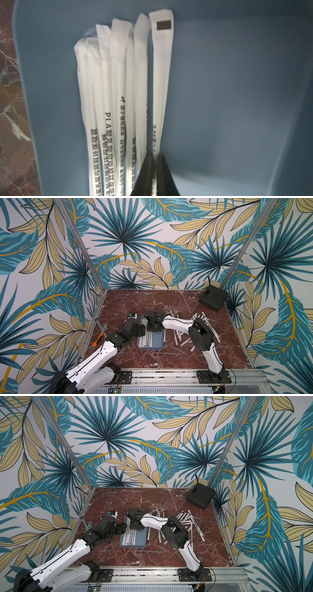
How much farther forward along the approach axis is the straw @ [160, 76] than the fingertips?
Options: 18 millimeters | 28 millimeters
18 millimeters
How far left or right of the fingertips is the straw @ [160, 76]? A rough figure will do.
5 millimeters right
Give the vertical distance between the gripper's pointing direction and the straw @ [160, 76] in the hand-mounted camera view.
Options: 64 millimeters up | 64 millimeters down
64 millimeters up
